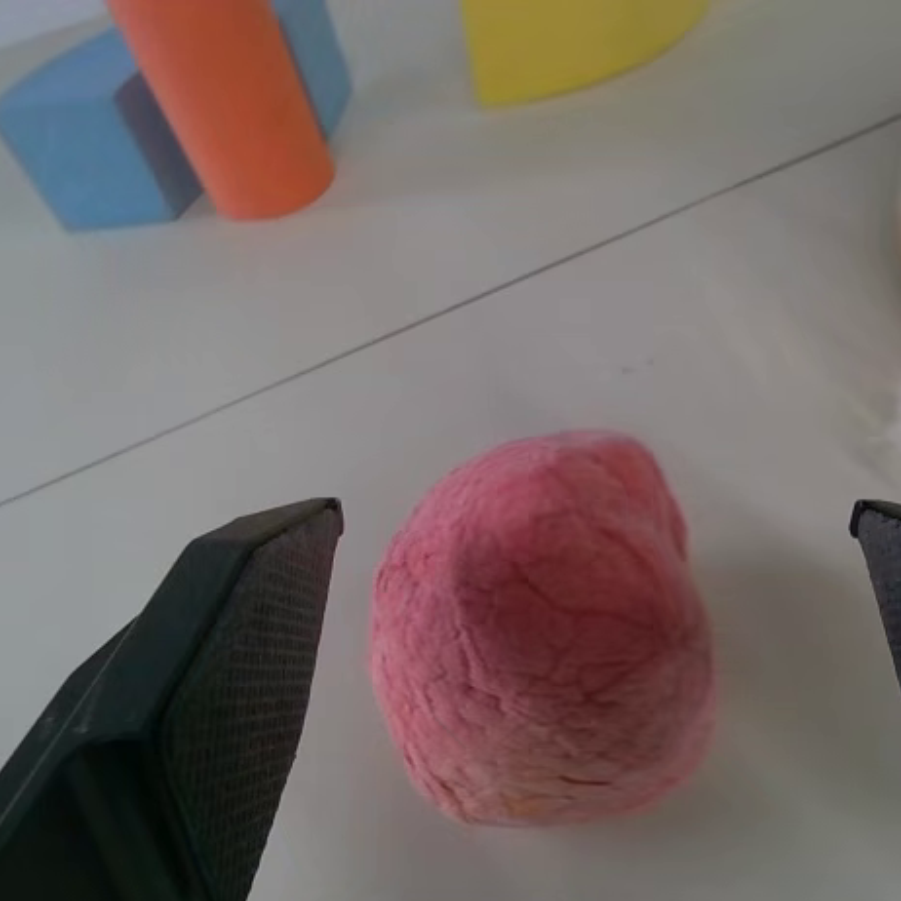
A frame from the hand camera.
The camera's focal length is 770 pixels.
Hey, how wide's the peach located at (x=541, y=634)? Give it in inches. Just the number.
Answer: 2.1
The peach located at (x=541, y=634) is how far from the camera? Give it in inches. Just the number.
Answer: 4.4
